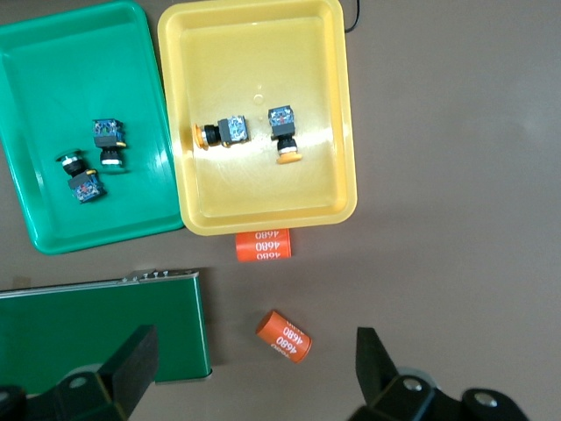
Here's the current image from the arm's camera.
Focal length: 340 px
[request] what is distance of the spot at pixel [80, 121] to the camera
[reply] 520 millimetres
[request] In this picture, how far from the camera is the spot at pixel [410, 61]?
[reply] 509 millimetres
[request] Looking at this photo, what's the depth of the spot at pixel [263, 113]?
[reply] 518 millimetres
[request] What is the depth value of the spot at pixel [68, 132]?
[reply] 522 millimetres
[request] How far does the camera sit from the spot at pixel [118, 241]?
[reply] 540 millimetres
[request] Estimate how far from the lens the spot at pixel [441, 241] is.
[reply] 539 millimetres
